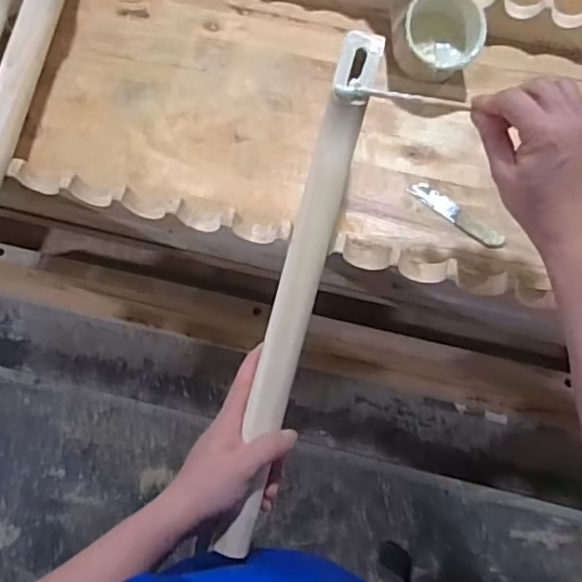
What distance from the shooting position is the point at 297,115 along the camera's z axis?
2.033 feet

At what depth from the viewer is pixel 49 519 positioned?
1.331m

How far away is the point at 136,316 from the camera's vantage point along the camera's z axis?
2.339 ft

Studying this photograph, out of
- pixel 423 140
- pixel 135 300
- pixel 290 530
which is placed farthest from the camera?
pixel 290 530

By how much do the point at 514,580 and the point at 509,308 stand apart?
1.046m

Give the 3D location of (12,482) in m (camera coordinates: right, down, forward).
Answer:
(-0.631, 0.433, 1.365)

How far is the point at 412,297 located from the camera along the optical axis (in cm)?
54.8

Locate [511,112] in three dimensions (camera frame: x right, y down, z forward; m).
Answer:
(0.156, -0.126, 0.425)

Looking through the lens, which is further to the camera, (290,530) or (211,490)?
(290,530)

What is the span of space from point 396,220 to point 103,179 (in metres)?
0.286

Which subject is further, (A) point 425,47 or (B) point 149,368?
(B) point 149,368

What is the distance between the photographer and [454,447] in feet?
2.240

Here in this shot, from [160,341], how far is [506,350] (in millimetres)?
397

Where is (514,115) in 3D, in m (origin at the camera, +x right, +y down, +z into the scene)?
(0.157, -0.123, 0.423)

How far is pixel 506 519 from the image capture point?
138.6 cm

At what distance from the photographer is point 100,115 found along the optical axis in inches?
24.40

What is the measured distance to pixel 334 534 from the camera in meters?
1.342

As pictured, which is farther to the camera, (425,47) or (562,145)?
(425,47)

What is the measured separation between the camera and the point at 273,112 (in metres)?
0.624

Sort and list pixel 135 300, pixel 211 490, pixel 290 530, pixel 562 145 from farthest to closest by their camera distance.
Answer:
1. pixel 290 530
2. pixel 135 300
3. pixel 211 490
4. pixel 562 145

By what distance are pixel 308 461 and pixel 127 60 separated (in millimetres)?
1003

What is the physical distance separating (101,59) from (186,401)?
393 mm

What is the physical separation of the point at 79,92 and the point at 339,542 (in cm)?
109.2
